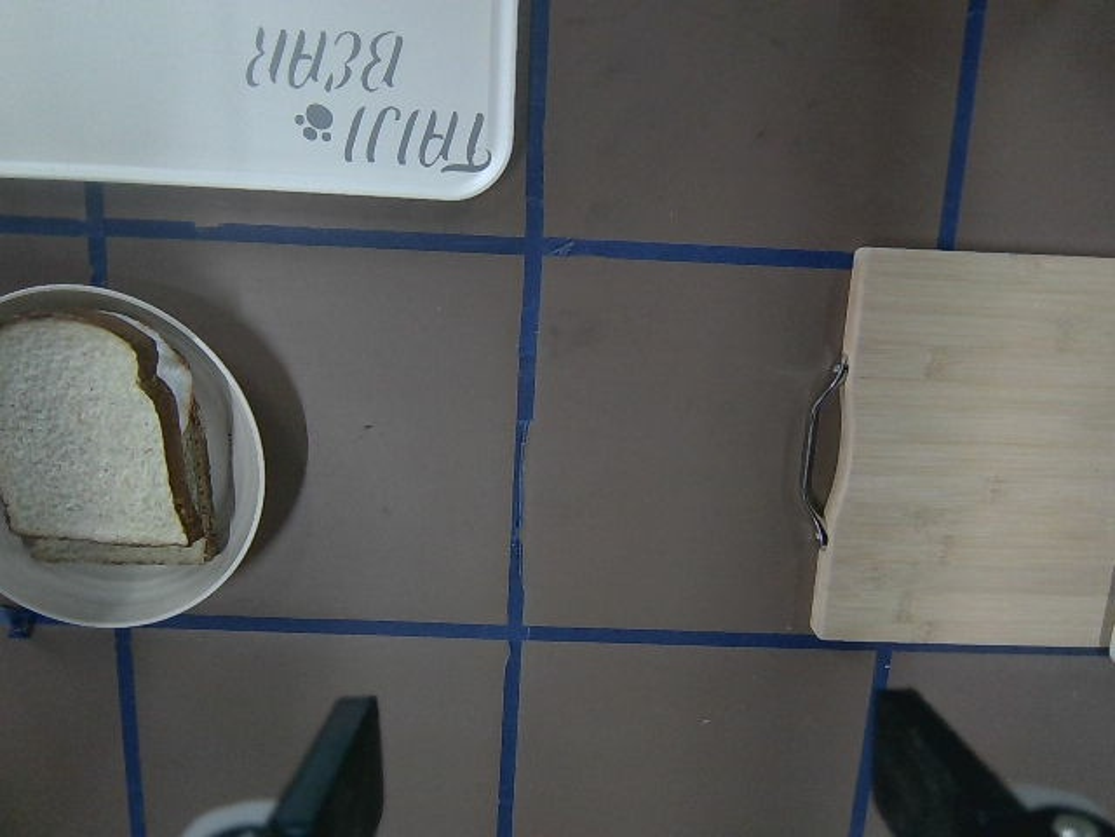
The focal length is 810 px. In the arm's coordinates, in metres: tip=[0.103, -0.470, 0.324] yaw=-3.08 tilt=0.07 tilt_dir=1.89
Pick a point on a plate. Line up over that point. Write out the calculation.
Plate: at (246, 506)
Where the gripper would land: (573, 430)
Error right in the picture ≈ -0.193 m
Error up in the picture ≈ -0.040 m
Picture right, in the arm's axes = (cos(yaw), sin(yaw)) = (cos(-3.08), sin(-3.08)) = (-0.998, -0.062)
Picture up, in the arm's axes = (-sin(yaw), cos(yaw)) = (0.062, -0.998)
Move = error right · picture right + error up · picture up = -0.193 · (-0.998, -0.062) + (-0.040) · (0.062, -0.998) = (0.190, 0.052) m
Target = tip + move = (0.103, -0.470) + (0.190, 0.052) = (0.293, -0.418) m
Distance to move = √(0.190² + 0.052²) = 0.197 m
Lined up to begin with (within 0.02 m)? 0.197 ≥ 0.02, so no
